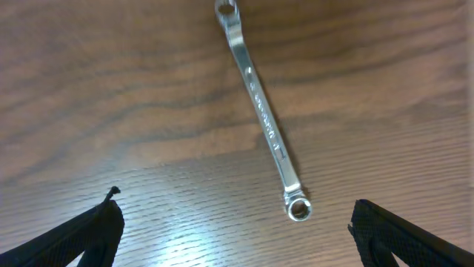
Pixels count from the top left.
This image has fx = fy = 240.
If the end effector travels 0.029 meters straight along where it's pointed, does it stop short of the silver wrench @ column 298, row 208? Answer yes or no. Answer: yes
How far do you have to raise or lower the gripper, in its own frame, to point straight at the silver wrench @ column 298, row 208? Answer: Move 0.056 meters down.
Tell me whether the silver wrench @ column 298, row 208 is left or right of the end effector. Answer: The silver wrench @ column 298, row 208 lies to the gripper's right.
